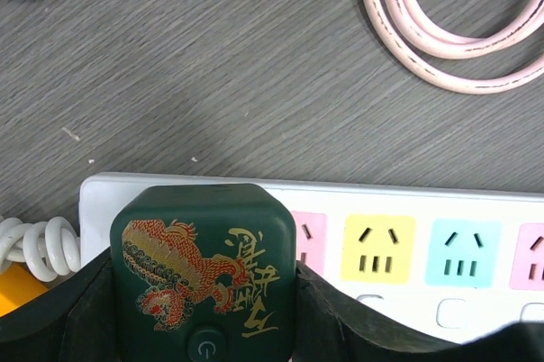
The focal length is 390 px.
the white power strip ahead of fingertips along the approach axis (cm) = 2.3
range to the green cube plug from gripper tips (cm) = 3.8
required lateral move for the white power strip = right
